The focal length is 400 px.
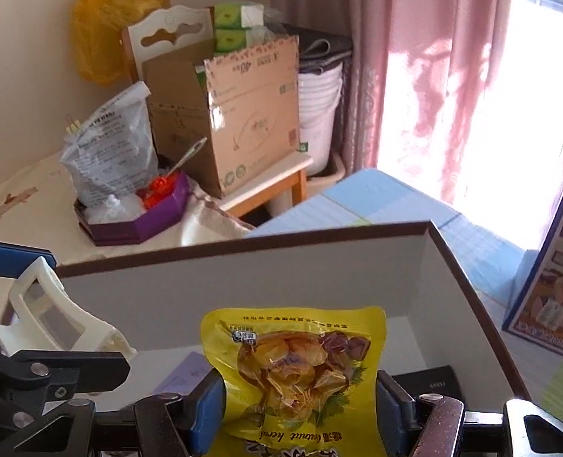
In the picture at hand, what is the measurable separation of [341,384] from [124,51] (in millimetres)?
1345

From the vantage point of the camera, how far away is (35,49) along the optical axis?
3.803 feet

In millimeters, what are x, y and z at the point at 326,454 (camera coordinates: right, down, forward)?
(14, 73, 116)

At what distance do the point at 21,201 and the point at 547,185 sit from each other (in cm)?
180.1

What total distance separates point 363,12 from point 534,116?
0.674 metres

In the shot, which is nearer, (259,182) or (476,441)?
(476,441)

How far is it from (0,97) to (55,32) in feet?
0.994

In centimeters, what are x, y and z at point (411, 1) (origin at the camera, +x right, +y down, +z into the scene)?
(41.6, -77.0, 114.1)

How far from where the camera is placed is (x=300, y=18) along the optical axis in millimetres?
1573

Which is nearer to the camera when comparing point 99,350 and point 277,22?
point 99,350

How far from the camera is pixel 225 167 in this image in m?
1.095

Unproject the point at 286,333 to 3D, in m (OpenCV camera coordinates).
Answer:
(0.002, 0.038, 0.144)

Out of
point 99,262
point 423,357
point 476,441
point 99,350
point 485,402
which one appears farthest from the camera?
point 423,357

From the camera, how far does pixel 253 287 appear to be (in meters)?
0.320

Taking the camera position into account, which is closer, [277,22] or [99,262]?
[99,262]

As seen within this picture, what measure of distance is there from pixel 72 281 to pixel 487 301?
1.302ft

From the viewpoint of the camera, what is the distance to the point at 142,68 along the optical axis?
1.042 metres

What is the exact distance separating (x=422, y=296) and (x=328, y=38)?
1238 mm

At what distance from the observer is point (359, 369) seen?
134mm

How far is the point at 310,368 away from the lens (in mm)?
135

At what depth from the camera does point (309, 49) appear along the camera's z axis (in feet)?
4.050

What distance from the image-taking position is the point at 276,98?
117.2 centimetres

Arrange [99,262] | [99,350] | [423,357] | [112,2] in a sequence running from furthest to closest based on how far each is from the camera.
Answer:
[112,2] → [423,357] → [99,262] → [99,350]
